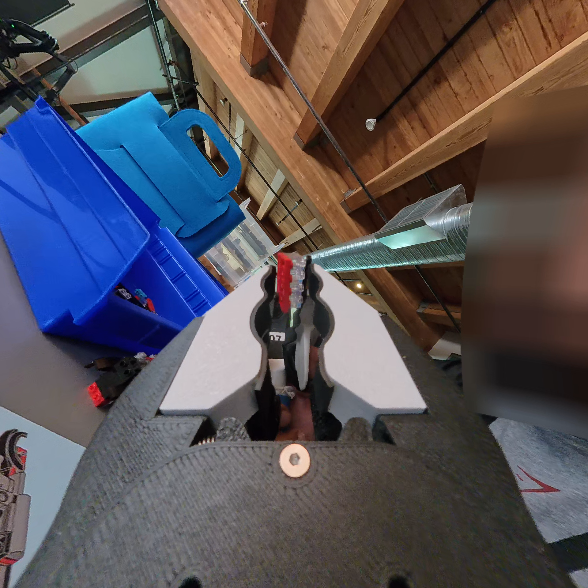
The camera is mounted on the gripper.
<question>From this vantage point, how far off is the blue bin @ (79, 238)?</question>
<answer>0.19 m</answer>
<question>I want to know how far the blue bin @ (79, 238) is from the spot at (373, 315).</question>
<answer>0.23 m</answer>
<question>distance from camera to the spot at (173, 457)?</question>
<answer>0.05 m</answer>
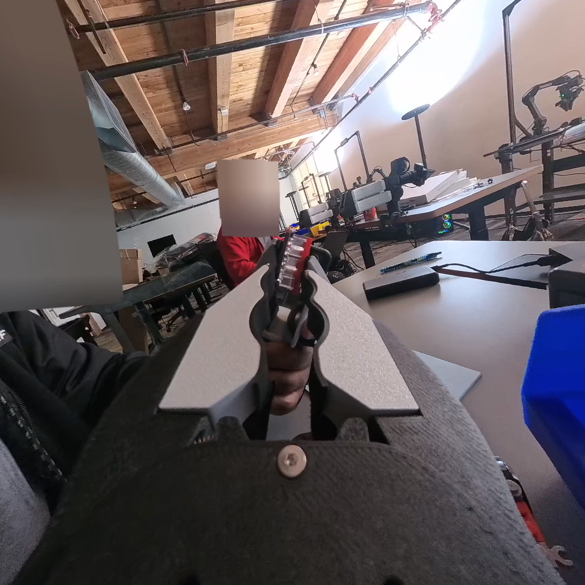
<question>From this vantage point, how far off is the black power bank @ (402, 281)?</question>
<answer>0.45 m</answer>
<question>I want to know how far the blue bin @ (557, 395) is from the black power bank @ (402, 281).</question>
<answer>0.32 m</answer>
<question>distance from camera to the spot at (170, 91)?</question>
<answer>3.80 m</answer>
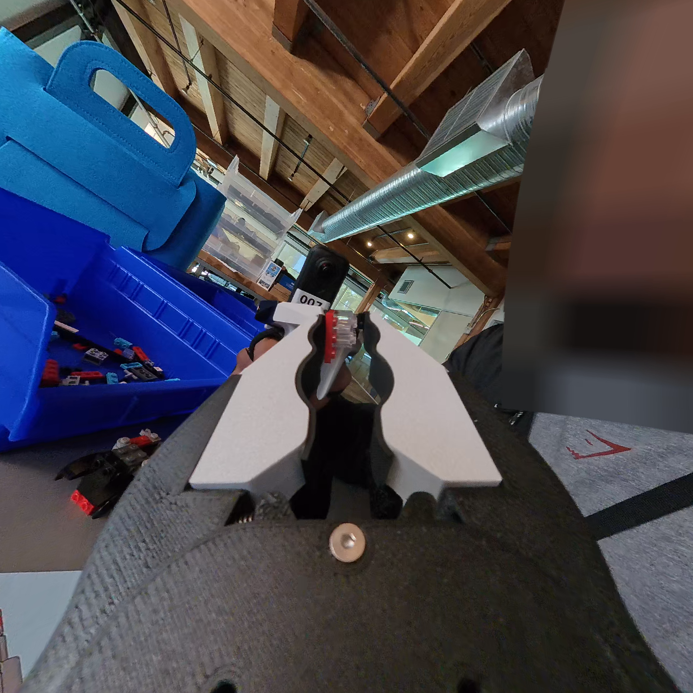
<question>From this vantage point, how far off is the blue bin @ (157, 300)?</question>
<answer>0.38 m</answer>
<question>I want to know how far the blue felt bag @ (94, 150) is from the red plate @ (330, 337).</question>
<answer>0.54 m</answer>
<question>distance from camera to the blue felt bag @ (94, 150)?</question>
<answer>0.43 m</answer>
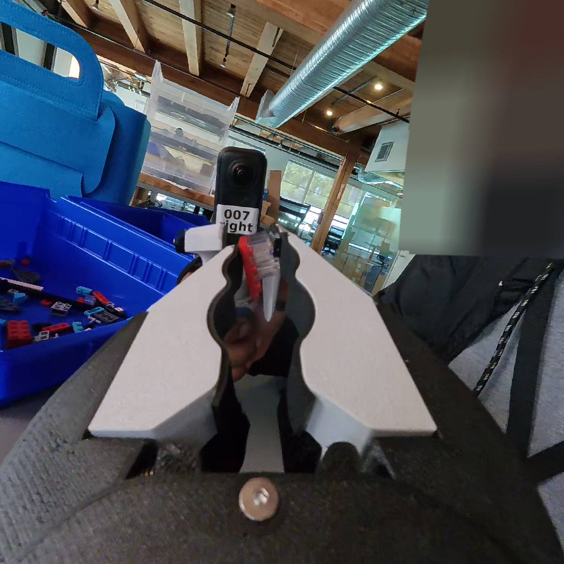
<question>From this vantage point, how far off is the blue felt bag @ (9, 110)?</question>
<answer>0.45 m</answer>
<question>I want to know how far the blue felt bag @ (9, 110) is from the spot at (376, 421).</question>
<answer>0.64 m</answer>
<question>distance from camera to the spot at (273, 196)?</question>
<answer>1.94 m</answer>
